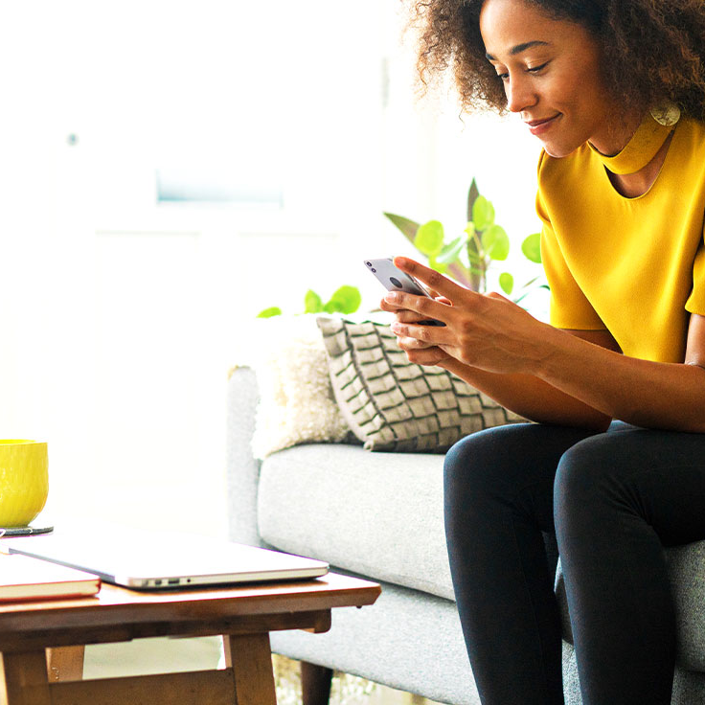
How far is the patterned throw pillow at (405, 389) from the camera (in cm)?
211.3
